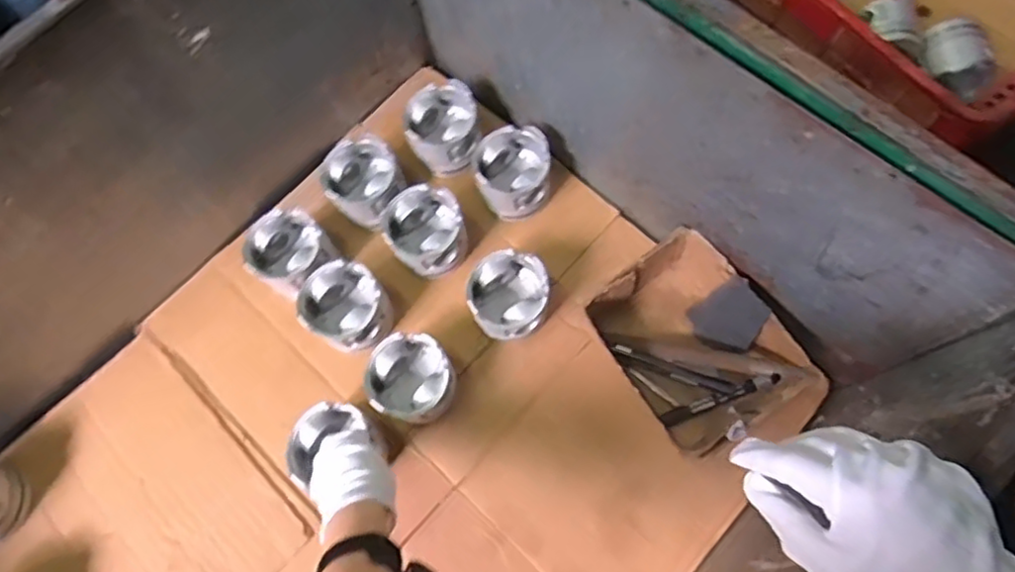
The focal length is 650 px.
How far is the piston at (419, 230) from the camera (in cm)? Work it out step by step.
Edge pixels: (425, 183), (425, 277)
Real size: about 11.5 cm
Size in the image = 277 - 183 = 94 px
Distance = focal length * real size / size in the image = 650 * 11.5 / 94 = 79.5 cm
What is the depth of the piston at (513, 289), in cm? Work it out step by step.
Edge pixels: (508, 248), (508, 340)
Real size: about 10.9 cm
Size in the image = 340 - 248 = 92 px
Distance = focal length * real size / size in the image = 650 * 10.9 / 92 = 77.0 cm
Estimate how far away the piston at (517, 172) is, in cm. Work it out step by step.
Edge pixels: (511, 125), (511, 219)
Real size: about 11.9 cm
Size in the image = 219 - 125 = 94 px
Distance = focal length * real size / size in the image = 650 * 11.9 / 94 = 82.3 cm
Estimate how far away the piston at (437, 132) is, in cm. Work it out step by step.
Edge pixels: (446, 80), (446, 175)
Real size: about 12.1 cm
Size in the image = 175 - 80 = 95 px
Distance = focal length * real size / size in the image = 650 * 12.1 / 95 = 82.8 cm
